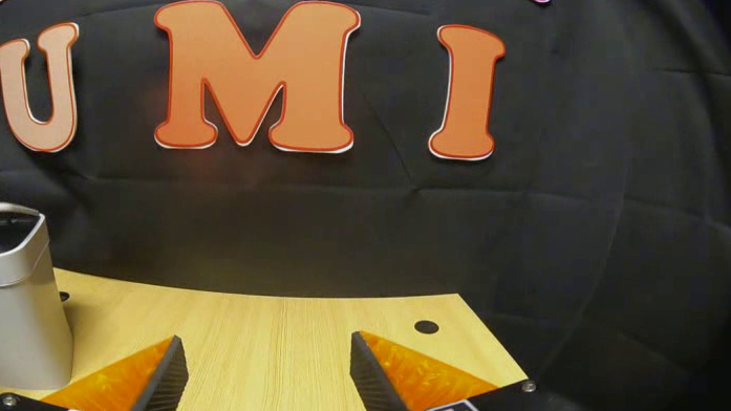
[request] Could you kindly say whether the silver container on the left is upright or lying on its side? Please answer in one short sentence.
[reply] The silver container is upright.
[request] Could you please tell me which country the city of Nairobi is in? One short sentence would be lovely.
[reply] Nairobi is in Kenya.
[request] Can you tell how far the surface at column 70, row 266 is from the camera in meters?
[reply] 0.584
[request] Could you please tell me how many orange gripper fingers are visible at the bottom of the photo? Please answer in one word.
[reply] Two
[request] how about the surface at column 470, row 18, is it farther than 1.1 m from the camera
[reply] no
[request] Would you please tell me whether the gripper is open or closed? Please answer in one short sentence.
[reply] The gripper is open.
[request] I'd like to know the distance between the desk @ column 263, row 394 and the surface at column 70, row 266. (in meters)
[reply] 0.615
